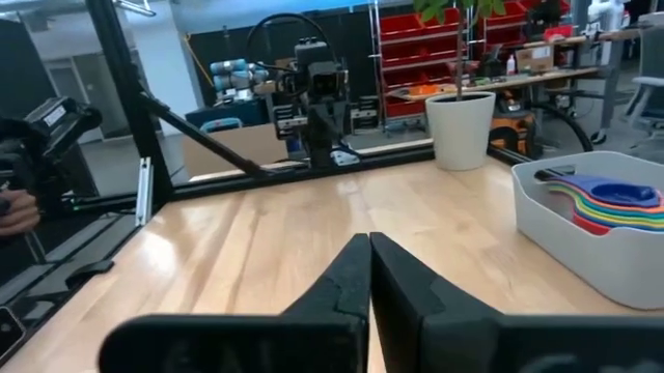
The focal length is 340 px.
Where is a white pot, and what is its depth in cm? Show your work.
Pixel: (458, 118)
Edge pixels: (460, 102), (460, 170)
Size in pixels = 170 - 102 = 68 px
Real size: about 13.2 cm
Distance from the camera = focal length * real size / size in pixels = 340 * 13.2 / 68 = 66.0 cm
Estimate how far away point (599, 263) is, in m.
0.302
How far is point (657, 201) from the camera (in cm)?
31.2
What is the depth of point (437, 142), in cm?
68.0
